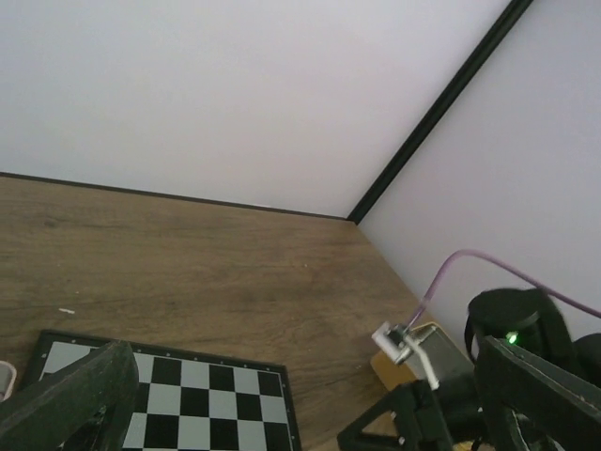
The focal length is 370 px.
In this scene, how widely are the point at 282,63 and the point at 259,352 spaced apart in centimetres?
47.9

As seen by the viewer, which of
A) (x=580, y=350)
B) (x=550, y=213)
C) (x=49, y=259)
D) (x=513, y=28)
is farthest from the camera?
(x=513, y=28)

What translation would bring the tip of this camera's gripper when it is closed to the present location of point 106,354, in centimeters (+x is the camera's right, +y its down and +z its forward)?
(-4.6, -0.6, -1.2)

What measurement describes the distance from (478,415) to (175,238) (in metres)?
0.48

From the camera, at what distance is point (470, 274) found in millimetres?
854

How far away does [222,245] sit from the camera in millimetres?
643

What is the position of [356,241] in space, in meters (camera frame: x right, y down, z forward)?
(0.135, 0.034, 0.954)

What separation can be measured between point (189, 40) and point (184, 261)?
32.8cm

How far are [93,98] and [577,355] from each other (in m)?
0.66

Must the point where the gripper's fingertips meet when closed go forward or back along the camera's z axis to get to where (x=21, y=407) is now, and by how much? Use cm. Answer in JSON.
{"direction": "back", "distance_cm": 3.4}

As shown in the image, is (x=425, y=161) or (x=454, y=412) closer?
(x=454, y=412)

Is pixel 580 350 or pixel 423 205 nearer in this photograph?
pixel 580 350

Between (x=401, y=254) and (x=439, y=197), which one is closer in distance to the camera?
(x=439, y=197)

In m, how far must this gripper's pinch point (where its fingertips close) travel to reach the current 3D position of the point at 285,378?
0.41

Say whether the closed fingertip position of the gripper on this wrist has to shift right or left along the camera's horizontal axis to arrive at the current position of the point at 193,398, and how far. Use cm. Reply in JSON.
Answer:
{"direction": "left", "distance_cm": 11.8}

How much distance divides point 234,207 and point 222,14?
0.35 meters

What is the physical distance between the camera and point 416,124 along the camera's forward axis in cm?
95.0

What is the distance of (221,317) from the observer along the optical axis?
0.52m

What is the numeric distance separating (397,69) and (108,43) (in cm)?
55.9

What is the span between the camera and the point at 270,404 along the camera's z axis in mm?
431

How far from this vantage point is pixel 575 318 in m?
0.71

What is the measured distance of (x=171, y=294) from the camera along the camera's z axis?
50.0 cm

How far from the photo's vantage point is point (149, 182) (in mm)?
671

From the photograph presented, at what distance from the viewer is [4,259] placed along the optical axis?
41.1cm

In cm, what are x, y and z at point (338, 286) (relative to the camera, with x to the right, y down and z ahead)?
(6.9, 11.5, 74.3)

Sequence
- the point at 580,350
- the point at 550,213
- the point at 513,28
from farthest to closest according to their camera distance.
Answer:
the point at 513,28 → the point at 550,213 → the point at 580,350

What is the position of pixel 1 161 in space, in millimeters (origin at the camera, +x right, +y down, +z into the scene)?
(-434, -97, 521)
